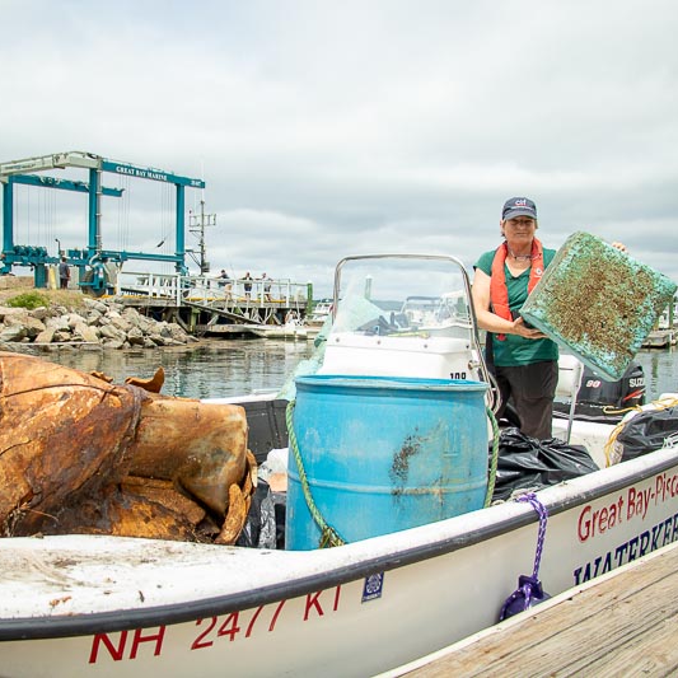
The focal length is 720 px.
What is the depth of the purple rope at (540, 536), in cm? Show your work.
Edges: (523, 492), (540, 581)
Real span ≈ 37.7 cm
Span in pixels = √((540 - 523)² + (581 - 492)²) = 91 px
Depth = focal length × real span / span in pixels = 720 × 37.7 / 91 = 298.3 cm
